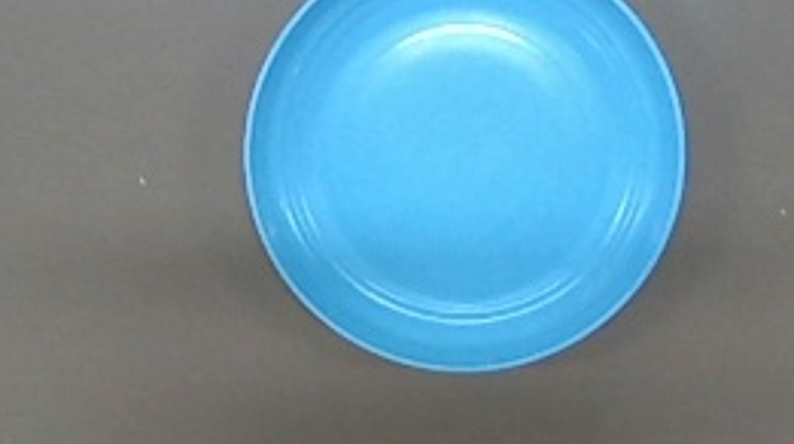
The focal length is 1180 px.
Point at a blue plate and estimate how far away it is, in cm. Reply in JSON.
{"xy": [466, 132], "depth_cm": 54.3}
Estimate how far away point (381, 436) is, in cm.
58.4
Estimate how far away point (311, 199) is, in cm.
54.7
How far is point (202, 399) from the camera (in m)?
0.582
